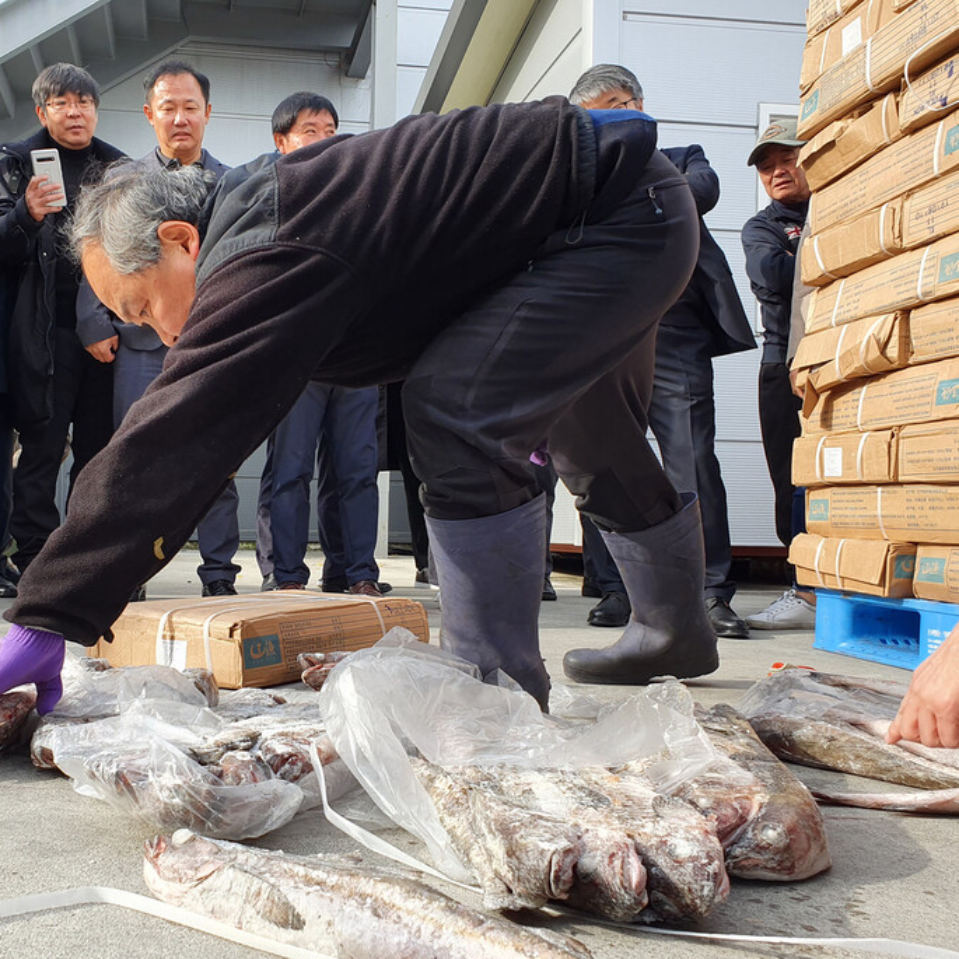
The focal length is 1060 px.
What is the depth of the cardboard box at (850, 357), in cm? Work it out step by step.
Edges: (792, 370), (909, 334)
Physical size ~ 35.2 cm
Apparent size = sqrt((909 - 792)**2 + (370 - 334)**2) = 122 px
Depth = focal length * physical size / apparent size = 1060 * 35.2 / 122 = 305.8 cm
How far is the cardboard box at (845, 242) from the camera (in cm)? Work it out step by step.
Edges: (799, 268), (901, 224)
Physical size ~ 32.3 cm
Apparent size = sqrt((901 - 799)**2 + (268 - 224)**2) = 111 px
Depth = focal length * physical size / apparent size = 1060 * 32.3 / 111 = 308.5 cm
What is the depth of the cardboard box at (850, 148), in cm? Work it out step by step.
Edges: (799, 165), (898, 103)
Physical size ~ 34.2 cm
Apparent size = sqrt((898 - 799)**2 + (165 - 103)**2) = 117 px
Depth = focal length * physical size / apparent size = 1060 * 34.2 / 117 = 309.8 cm
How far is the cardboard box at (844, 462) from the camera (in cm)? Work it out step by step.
Edges: (792, 462), (897, 456)
Physical size ~ 30.9 cm
Apparent size = sqrt((897 - 792)**2 + (462 - 456)**2) = 105 px
Depth = focal length * physical size / apparent size = 1060 * 30.9 / 105 = 311.9 cm
